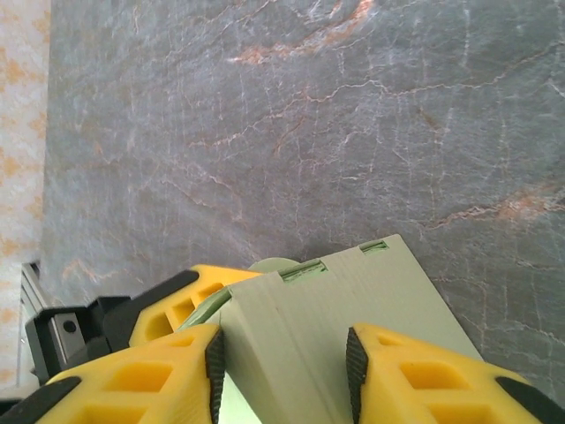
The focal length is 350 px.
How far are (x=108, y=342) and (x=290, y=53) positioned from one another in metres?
0.166

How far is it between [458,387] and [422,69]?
128 millimetres

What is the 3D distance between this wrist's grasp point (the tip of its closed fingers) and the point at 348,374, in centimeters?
2.0

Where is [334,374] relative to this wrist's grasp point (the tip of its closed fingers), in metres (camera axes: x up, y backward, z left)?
(-0.010, 0.000, -0.013)

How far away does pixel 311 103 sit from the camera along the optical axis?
7.30 inches

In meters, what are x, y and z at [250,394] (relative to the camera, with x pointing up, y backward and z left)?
(-0.048, -0.090, 0.009)

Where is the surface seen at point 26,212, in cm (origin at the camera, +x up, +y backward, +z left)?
(-0.5, -56.1, 42.7)

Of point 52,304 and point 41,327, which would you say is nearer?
point 41,327

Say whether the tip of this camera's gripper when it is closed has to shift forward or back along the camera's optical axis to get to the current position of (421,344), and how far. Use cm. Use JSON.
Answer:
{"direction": "back", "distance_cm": 1.7}

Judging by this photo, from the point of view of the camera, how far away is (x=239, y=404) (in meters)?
0.095

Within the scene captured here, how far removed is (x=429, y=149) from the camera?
148 mm

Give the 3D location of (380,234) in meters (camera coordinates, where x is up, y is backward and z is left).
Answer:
(-0.012, -0.165, -0.045)

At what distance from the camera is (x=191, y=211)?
26.4 cm

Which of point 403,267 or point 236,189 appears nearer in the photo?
point 403,267

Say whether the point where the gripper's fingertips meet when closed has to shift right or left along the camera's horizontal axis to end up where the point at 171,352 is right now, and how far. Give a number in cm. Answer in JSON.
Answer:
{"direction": "left", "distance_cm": 2.4}

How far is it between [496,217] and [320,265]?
0.243 feet

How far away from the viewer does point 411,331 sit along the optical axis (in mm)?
123

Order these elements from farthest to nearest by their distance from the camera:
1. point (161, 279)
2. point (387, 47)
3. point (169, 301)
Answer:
point (161, 279) → point (387, 47) → point (169, 301)

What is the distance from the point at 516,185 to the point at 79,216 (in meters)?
0.442

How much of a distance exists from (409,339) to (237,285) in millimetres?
45

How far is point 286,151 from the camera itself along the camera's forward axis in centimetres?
19.9

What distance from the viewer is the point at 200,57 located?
243 millimetres

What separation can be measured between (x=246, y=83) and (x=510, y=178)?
0.155m

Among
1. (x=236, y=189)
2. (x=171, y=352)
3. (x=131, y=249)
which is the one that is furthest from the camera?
(x=131, y=249)

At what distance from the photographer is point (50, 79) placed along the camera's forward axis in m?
0.443

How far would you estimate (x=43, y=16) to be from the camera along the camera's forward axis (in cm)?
48.0

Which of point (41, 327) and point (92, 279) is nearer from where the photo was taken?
point (41, 327)
